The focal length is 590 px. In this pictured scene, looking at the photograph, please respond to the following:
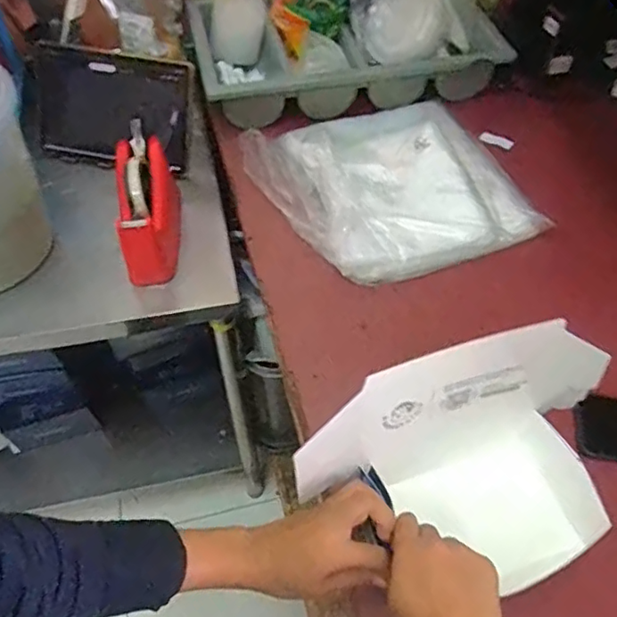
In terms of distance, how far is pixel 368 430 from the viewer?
480 mm

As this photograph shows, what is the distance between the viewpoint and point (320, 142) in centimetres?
88.8

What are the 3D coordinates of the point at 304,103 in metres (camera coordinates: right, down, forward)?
(-0.006, -0.331, 0.954)

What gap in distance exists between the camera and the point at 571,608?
545 mm

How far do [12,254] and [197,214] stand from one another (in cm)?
28.4

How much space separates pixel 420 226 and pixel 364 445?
38.9cm

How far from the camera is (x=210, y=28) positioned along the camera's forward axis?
1028mm

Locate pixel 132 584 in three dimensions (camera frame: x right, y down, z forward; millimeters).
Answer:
(-127, 200, 423)

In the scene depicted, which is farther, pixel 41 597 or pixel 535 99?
pixel 535 99

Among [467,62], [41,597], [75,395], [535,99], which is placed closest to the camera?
[41,597]

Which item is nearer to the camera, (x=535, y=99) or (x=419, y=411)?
(x=419, y=411)

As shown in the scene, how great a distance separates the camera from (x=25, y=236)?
0.794 m

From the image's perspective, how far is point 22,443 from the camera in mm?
1319

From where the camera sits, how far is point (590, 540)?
0.470 meters

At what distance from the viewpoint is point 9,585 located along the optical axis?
1.223ft

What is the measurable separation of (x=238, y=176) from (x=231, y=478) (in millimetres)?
704

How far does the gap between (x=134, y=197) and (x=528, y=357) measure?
54.4cm

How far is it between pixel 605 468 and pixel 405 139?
21.29 inches

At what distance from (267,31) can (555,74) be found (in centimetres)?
51.7

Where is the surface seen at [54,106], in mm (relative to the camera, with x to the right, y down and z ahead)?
(-415, -330, 971)

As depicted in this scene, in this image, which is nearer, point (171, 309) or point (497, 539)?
point (497, 539)

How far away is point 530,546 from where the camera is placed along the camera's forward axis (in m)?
0.494

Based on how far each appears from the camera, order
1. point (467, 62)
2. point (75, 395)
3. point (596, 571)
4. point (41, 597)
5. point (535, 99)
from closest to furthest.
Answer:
point (41, 597) < point (596, 571) < point (467, 62) < point (535, 99) < point (75, 395)
